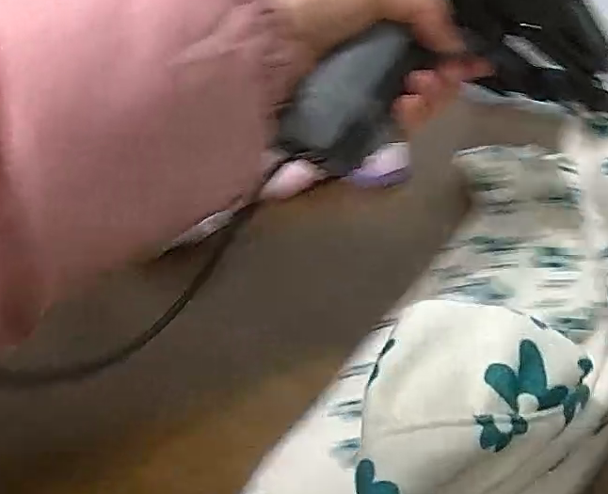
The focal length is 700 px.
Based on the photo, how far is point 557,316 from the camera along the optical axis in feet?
1.105

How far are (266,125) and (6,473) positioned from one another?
0.193 metres

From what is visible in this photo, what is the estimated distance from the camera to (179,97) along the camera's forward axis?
0.266 m

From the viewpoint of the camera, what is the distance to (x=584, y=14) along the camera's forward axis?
325 millimetres

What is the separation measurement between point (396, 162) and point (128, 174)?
0.323 meters

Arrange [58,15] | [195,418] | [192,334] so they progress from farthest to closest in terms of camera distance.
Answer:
[192,334] > [195,418] > [58,15]

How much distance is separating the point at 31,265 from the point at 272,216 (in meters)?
0.258

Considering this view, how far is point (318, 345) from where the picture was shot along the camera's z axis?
362 millimetres

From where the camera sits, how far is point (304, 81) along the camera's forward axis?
31.8cm

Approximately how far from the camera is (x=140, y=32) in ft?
0.833

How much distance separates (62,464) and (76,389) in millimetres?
52

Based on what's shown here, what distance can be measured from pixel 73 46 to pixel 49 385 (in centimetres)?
17.8

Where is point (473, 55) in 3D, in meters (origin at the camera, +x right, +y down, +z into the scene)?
(0.085, -0.101, 0.349)

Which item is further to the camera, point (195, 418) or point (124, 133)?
point (195, 418)

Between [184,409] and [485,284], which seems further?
[485,284]

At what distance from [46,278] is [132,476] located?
9.5 centimetres

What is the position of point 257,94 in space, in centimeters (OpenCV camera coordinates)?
(-2.0, -6.4, 29.2)

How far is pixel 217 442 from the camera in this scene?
0.303 m

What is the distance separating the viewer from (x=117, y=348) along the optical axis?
0.366m

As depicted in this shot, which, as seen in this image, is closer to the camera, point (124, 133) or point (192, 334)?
point (124, 133)

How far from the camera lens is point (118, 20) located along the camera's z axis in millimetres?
251

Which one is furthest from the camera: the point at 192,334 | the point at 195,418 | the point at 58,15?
the point at 192,334

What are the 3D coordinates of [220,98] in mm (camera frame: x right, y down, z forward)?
(-34, -60, 278)
